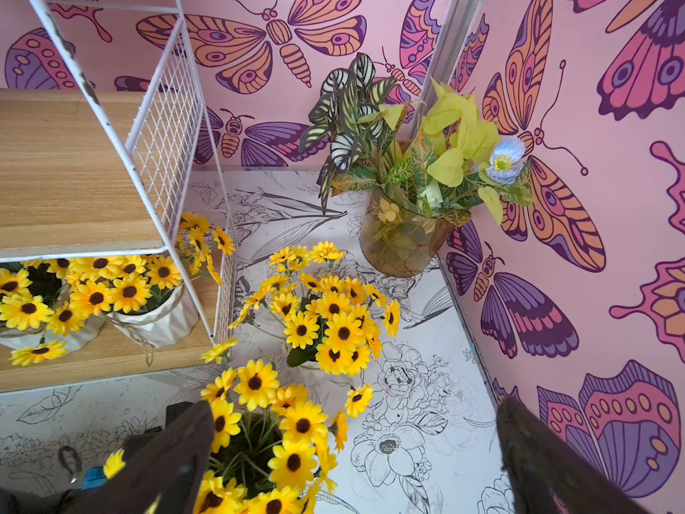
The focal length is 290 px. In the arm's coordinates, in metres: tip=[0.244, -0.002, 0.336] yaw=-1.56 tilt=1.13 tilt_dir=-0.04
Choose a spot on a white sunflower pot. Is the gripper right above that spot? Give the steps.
White sunflower pot: at (163, 325)
Going straight down, the gripper lands at: (325, 472)
Offset right in the picture ≈ -0.212 m
Offset up in the picture ≈ 0.130 m
Picture right, in the arm's axes = (cos(yaw), sin(yaw)) = (cos(-1.56), sin(-1.56)) = (0.011, -1.000)
Picture up, in the arm's axes = (-sin(yaw), cos(yaw)) = (1.000, 0.011)
Move = offset right × picture right + offset up × picture up = -0.212 × (0.011, -1.000) + 0.130 × (1.000, 0.011) = (0.128, 0.213) m
Goal = tip + move = (0.244, -0.002) + (0.128, 0.213) = (0.372, 0.211) m
Distance to move = √(0.128² + 0.213²) = 0.249 m
Lined up (within 0.02 m)? 0.249 ≥ 0.02, so no
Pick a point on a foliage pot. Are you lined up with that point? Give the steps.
Foliage pot: at (403, 238)
Going straight down, the gripper lands at: (325, 472)
Offset right in the picture ≈ 0.097 m
Offset up in the picture ≈ 0.274 m
Picture right, in the arm's axes = (cos(yaw), sin(yaw)) = (cos(-1.56), sin(-1.56)) = (0.011, -1.000)
Picture up, in the arm's axes = (-sin(yaw), cos(yaw)) = (1.000, 0.011)
Move = offset right × picture right + offset up × picture up = 0.097 × (0.011, -1.000) + 0.274 × (1.000, 0.011) = (0.275, -0.094) m
Goal = tip + move = (0.244, -0.002) + (0.275, -0.094) = (0.519, -0.096) m
Distance to move = √(0.275² + (-0.094)²) = 0.291 m
Lined up (within 0.02 m)? 0.291 ≥ 0.02, so no
